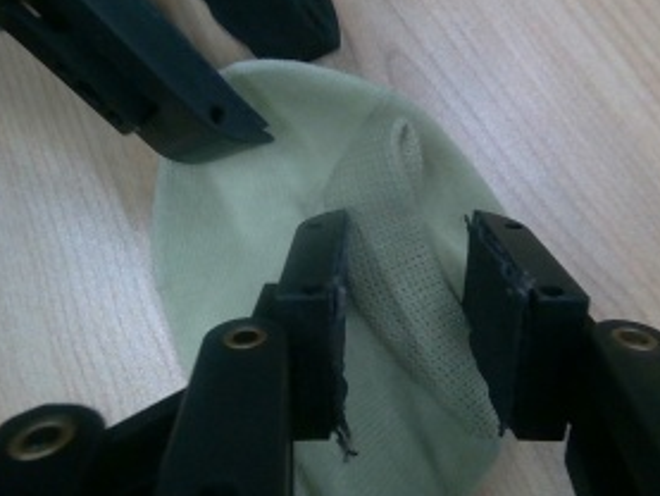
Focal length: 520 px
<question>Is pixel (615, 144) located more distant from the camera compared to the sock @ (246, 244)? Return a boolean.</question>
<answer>True</answer>
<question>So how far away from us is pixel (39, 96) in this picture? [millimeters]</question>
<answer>133 mm</answer>
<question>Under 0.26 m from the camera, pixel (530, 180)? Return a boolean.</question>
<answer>True</answer>
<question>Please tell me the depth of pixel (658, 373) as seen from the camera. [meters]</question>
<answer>0.059 m</answer>
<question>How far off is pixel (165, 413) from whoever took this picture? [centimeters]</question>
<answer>6.4 cm</answer>
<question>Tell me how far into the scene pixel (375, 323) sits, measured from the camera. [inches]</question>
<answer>3.6 in</answer>
